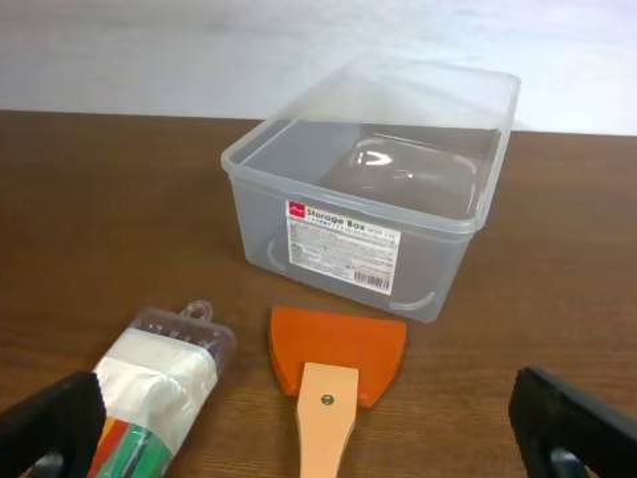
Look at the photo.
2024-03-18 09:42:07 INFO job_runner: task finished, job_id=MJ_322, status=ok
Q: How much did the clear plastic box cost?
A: I can't tell its price from the photo.
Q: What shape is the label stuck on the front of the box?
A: Rectangular.
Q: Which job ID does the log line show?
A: MJ_322
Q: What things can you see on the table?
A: A clear plastic box, an orange-bladed tool and a clear package with colourful contents.
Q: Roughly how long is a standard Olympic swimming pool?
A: 50 metres.
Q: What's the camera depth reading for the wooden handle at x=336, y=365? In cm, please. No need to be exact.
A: roughly 27 cm
